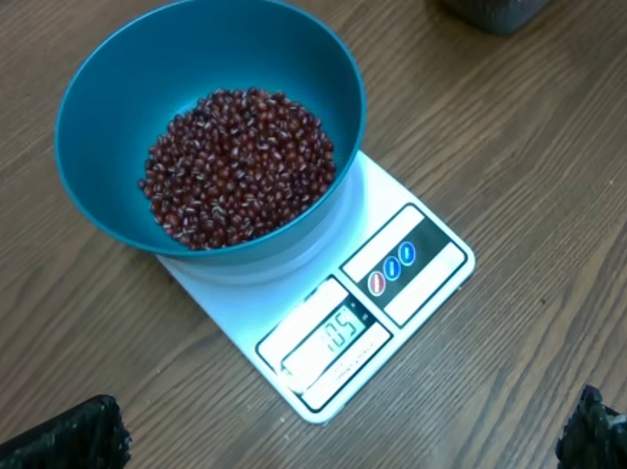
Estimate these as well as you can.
Operator: What about the bright blue bowl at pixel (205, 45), within 20 centimetres of the jaw tips?
Robot: No.
Operator: Say whether the white scale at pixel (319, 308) is left of the gripper.
Robot: Yes.
Operator: would 10 centimetres of forward travel leave the gripper short of the white scale
Robot: Yes.
